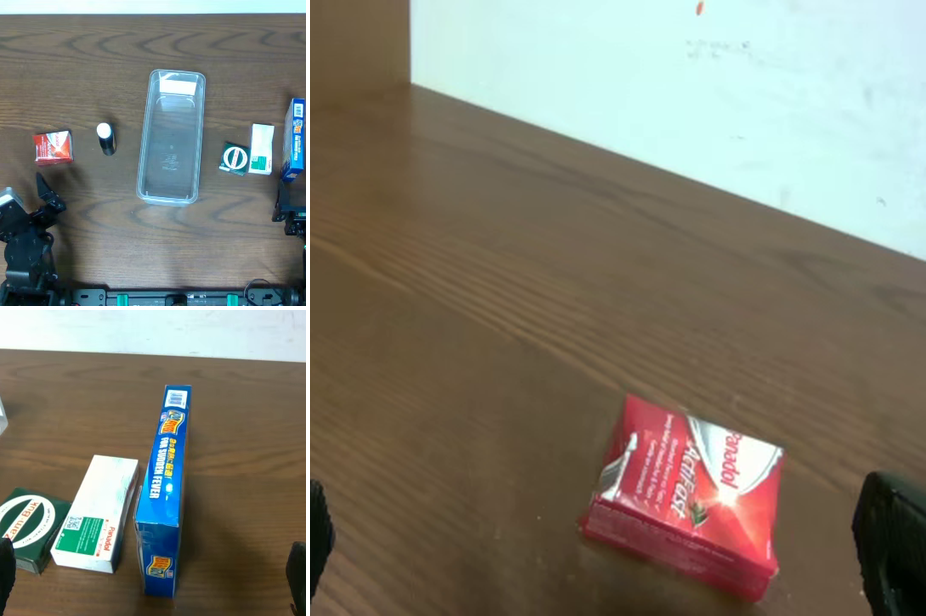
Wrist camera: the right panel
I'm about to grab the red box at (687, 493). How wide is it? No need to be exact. Just about 8 centimeters.
